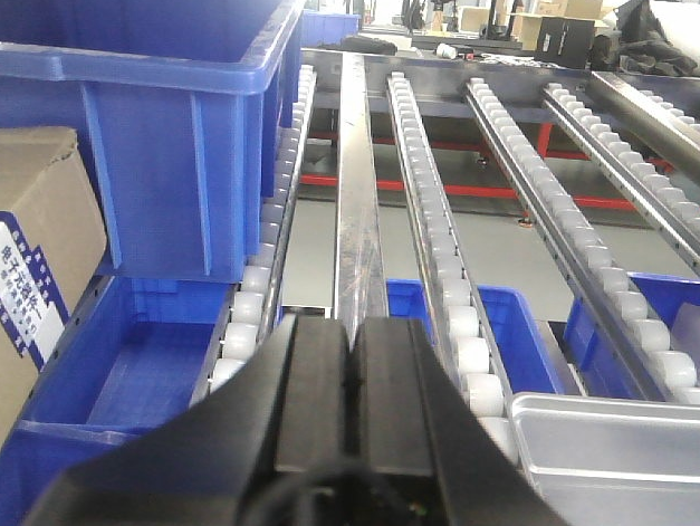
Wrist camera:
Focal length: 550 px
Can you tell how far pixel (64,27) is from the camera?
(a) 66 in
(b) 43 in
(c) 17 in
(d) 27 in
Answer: d
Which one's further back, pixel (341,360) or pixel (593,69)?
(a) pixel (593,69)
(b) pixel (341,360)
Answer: a
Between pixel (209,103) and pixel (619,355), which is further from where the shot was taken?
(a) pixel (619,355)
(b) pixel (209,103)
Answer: a
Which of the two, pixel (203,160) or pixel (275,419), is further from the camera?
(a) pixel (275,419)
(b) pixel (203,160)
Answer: b
